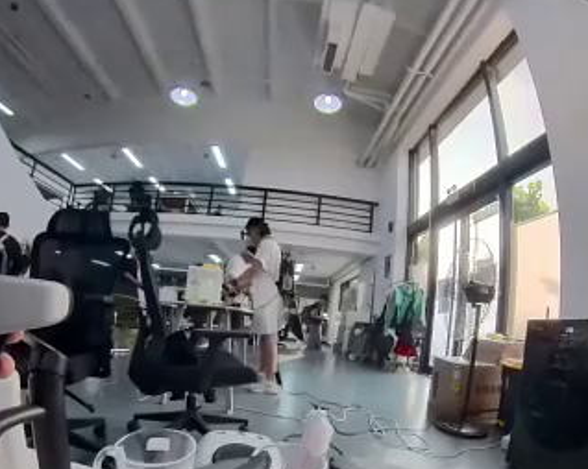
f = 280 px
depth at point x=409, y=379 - 334 cm
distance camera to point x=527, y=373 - 114 cm
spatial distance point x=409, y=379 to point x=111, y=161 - 860 cm
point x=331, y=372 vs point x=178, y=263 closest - point x=331, y=372
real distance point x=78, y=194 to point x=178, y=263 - 340 cm
